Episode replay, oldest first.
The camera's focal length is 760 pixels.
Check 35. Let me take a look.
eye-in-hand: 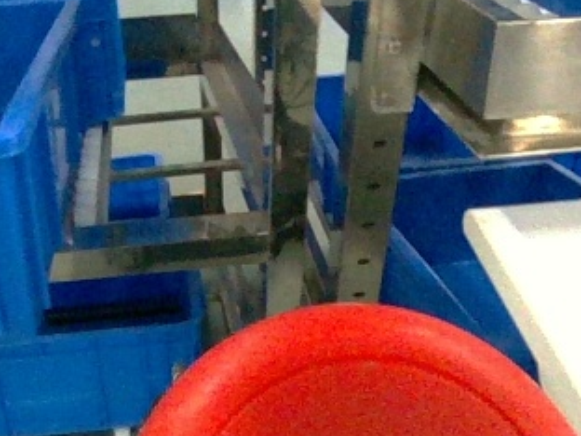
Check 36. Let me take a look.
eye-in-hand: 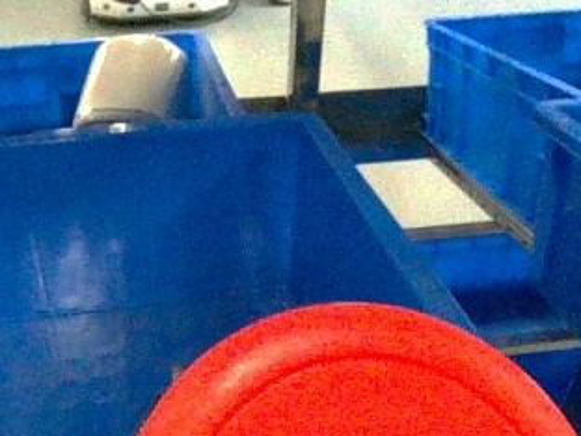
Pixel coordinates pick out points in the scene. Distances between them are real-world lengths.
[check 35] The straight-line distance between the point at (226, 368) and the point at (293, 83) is 23.3 in.
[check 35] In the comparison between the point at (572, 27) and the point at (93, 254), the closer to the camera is the point at (572, 27).
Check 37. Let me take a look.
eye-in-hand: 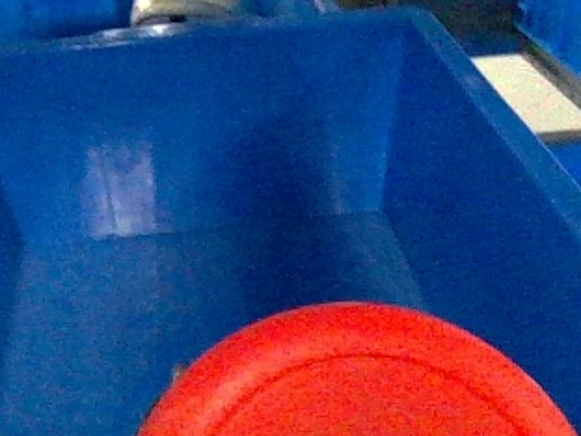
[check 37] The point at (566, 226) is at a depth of 13.8 in.
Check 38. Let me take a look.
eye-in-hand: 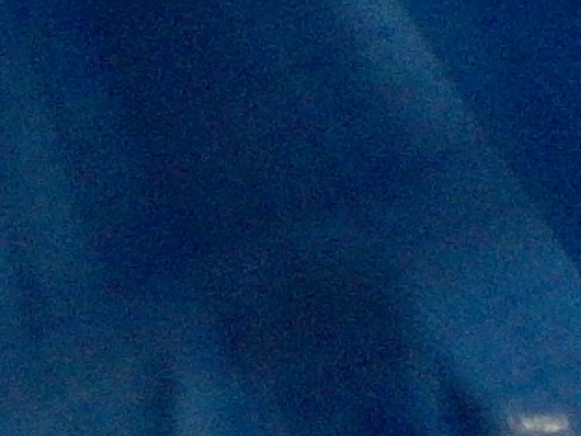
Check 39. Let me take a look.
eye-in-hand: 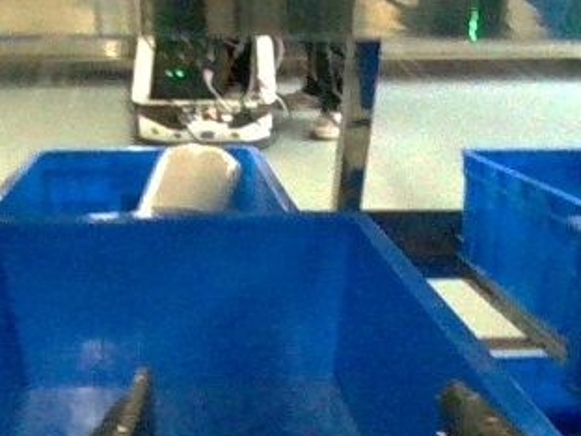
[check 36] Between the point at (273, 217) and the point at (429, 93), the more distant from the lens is the point at (429, 93).
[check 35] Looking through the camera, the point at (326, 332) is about 2.6 in away.
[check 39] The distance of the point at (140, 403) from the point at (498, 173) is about 40.7 in.
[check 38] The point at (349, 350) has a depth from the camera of 10.3 in.
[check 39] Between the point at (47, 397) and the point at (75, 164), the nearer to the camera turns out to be the point at (47, 397).
